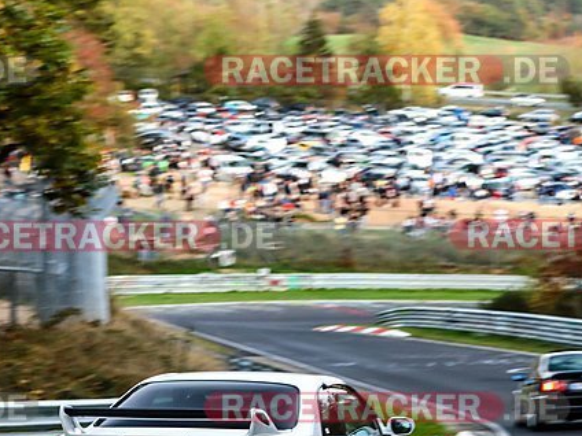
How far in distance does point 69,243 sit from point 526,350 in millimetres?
20562

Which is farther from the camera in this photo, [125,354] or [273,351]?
[273,351]

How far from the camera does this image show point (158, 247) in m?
70.1

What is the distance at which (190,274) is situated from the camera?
66.8 m

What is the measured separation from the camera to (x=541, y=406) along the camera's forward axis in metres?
23.9

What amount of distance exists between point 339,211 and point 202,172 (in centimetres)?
771

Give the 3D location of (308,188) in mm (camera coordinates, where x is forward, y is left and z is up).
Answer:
(79405, -837, 1434)

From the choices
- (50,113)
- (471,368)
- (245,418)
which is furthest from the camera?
(471,368)

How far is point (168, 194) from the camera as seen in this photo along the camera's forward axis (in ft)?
247

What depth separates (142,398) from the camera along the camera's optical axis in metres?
10.6

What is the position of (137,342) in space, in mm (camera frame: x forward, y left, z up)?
(24362, 2276, -1851)

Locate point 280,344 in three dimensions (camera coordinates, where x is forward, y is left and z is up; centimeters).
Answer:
(4331, 27, -338)

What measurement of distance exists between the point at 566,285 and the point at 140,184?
107ft

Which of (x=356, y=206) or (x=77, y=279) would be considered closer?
(x=77, y=279)

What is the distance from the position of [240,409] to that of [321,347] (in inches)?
1291

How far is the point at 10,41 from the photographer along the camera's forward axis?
20.9 metres

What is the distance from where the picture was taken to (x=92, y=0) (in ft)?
76.3

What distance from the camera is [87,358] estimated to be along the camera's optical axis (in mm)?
21754

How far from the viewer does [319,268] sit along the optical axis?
7088 centimetres

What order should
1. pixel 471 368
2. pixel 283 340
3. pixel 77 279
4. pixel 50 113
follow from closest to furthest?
1. pixel 50 113
2. pixel 77 279
3. pixel 471 368
4. pixel 283 340

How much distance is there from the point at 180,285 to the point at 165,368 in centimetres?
4262

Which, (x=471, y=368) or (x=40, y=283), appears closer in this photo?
(x=40, y=283)

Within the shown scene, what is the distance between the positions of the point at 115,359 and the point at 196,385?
1169 cm
